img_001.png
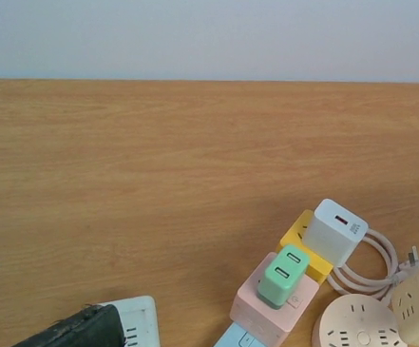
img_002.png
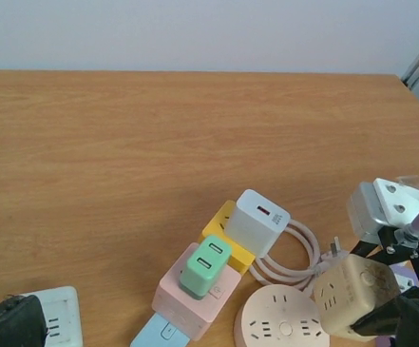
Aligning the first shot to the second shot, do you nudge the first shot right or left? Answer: left
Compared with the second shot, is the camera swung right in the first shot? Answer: no
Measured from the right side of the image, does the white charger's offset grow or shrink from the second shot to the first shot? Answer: shrink
